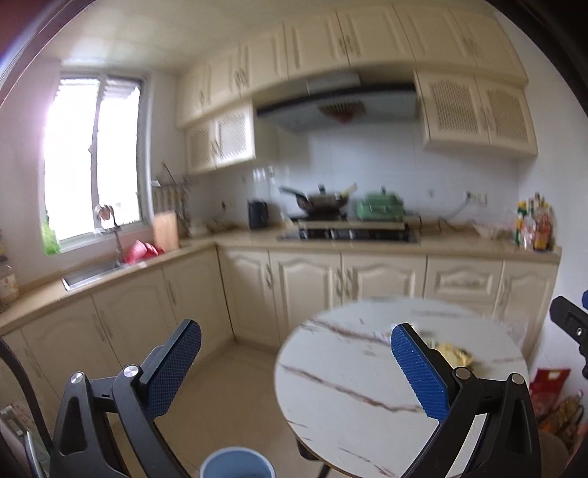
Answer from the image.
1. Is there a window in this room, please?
Yes, there is.
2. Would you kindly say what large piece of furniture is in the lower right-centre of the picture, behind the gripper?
A white marble-patterned table.
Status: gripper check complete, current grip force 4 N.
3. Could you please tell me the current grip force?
4 N.
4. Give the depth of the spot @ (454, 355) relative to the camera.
323 mm
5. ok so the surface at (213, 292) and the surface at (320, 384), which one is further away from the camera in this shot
the surface at (213, 292)
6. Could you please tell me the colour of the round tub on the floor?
The round tub on the floor is light blue.
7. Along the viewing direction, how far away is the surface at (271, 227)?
1983 mm
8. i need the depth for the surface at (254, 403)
1095 mm
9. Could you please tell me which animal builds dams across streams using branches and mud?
Beavers build dams across streams using branches and mud.
